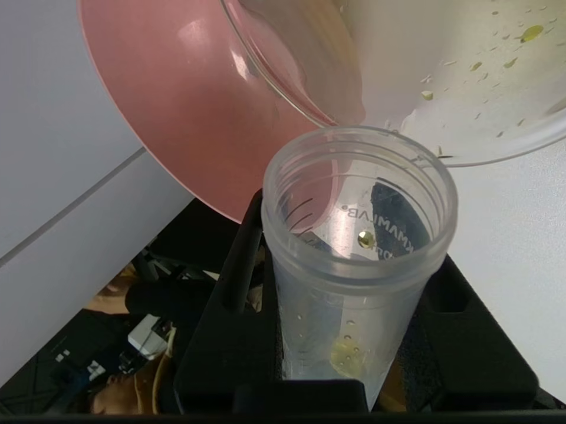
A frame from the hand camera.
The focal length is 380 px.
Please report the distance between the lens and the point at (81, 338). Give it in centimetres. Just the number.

186.5

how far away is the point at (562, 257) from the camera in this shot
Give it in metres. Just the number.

0.209

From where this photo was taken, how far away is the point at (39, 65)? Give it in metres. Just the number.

0.245

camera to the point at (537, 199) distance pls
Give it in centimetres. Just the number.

19.4

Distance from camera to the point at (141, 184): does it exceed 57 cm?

no

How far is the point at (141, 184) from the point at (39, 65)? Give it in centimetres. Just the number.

20.7

